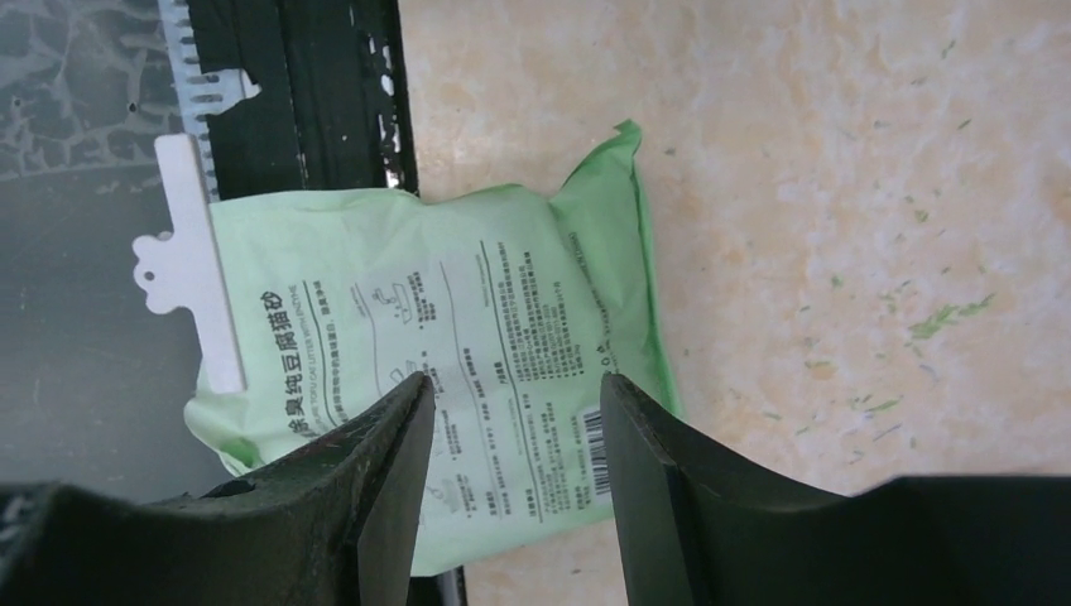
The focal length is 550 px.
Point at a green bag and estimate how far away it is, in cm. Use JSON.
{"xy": [485, 289], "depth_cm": 30.3}
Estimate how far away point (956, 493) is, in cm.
3.4
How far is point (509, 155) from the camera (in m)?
0.352
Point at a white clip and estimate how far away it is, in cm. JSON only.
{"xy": [179, 270], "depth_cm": 32.6}
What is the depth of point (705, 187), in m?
0.365
